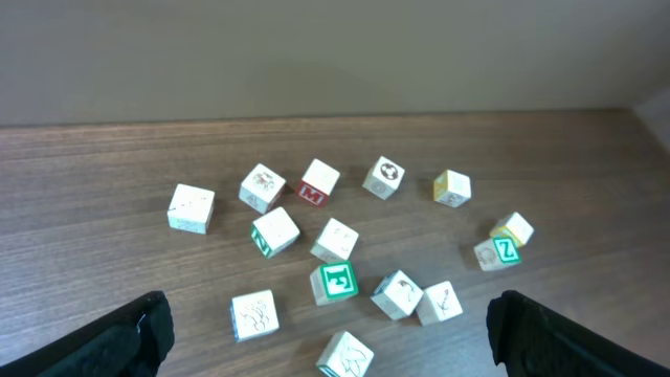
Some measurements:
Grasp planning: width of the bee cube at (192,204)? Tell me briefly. The bee cube at (192,204): about 0.033 m.
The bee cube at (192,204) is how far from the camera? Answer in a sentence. It's 0.285 m away.
